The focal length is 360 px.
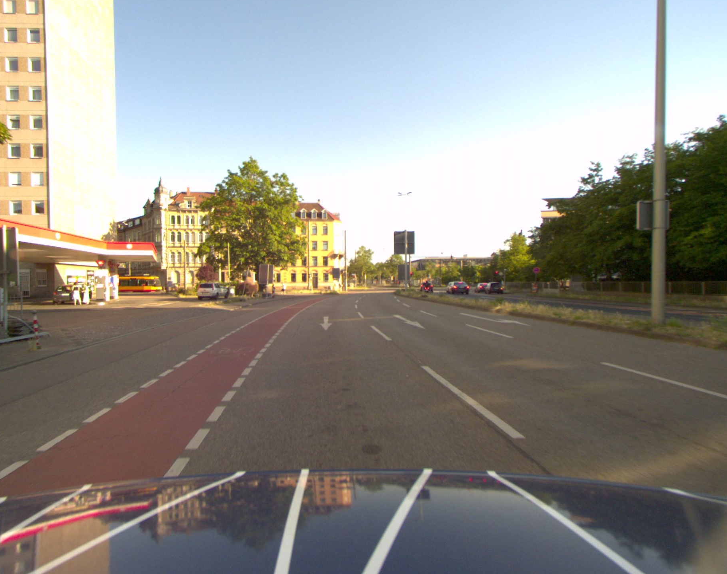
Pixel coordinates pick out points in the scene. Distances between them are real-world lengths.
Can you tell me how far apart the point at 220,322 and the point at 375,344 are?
29.2ft

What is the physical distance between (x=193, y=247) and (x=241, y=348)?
70694 millimetres

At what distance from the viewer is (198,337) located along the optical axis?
11.0 meters

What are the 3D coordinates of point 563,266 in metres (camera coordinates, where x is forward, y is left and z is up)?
(42.46, -20.35, 2.22)

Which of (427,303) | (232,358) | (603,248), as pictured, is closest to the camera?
(232,358)

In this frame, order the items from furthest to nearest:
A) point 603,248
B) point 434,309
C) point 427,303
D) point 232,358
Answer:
point 603,248 → point 427,303 → point 434,309 → point 232,358

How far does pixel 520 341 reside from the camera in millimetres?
10338

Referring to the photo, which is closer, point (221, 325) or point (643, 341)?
point (643, 341)

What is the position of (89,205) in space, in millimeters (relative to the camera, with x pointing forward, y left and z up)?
(36625, 31271, 9287)

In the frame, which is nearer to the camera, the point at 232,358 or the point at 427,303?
the point at 232,358

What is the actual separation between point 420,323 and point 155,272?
75.0 m

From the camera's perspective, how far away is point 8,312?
882 centimetres

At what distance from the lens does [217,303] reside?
25.2 metres

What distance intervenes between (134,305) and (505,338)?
24518mm

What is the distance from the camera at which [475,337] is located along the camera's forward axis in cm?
1110

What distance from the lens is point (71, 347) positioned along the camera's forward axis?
865 cm

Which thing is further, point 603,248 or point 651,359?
point 603,248

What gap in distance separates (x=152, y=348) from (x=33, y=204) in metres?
35.2

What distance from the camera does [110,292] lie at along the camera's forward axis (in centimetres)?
2759

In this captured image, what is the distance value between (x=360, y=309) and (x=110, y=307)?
1659 cm

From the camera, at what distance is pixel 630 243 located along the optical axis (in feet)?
92.6

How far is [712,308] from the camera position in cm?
2218

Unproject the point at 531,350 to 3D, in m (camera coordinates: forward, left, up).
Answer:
(9.10, -3.71, -1.47)
